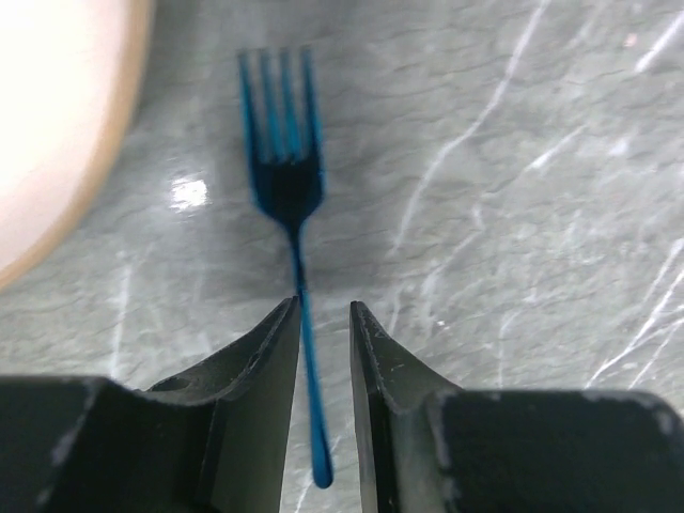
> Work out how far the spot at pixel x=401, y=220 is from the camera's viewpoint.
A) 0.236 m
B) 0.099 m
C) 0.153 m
C)
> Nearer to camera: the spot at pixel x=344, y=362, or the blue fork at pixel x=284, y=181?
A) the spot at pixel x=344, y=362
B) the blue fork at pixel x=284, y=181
B)
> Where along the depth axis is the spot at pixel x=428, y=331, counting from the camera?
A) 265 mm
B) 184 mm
B)
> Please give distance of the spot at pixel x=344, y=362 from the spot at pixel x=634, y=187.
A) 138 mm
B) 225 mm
A)
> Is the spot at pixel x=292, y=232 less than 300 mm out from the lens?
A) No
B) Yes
B)
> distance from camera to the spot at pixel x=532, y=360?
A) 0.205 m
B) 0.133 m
A)
